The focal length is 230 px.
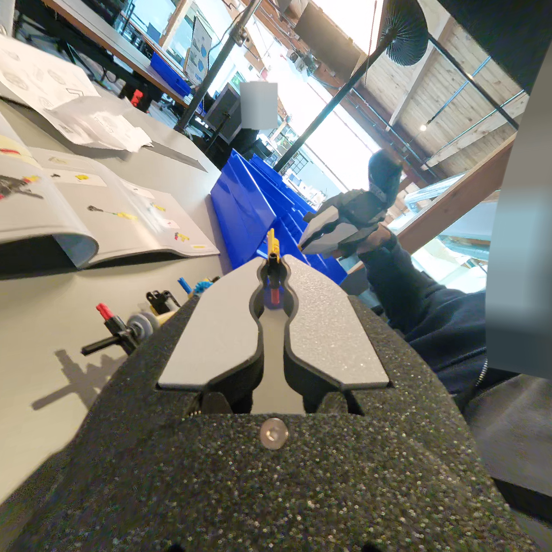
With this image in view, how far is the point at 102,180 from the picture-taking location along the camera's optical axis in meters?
0.230

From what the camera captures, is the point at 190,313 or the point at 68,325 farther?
the point at 68,325

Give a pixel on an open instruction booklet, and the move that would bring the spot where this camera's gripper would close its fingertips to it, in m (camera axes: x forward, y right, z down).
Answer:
(119,209), offset (0.076, -0.148, -0.054)

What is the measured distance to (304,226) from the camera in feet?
1.835

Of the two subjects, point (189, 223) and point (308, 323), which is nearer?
point (308, 323)

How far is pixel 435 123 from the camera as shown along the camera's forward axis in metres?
4.149

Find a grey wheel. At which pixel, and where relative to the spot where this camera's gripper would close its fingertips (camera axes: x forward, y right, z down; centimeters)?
(131, 328), offset (-1.7, -7.9, 3.9)

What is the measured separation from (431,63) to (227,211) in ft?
15.559

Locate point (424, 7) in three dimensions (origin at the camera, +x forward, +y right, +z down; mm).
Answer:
(2630, 1689, -3051)

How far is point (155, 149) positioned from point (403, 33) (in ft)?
5.112

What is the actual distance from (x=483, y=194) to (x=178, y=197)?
1.909 m

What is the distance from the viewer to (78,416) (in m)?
0.117

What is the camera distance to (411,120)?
460.5 cm

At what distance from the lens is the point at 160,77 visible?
6.292 ft

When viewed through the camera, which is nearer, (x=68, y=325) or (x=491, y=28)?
(x=68, y=325)

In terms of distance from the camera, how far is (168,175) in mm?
412

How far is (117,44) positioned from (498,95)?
4082 millimetres

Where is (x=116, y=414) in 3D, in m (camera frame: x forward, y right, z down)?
(0.057, -0.039, 0.034)

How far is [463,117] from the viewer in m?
3.579

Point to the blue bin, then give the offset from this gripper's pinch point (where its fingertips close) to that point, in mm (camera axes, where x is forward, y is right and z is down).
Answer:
[242, 215], offset (229, -54, -88)
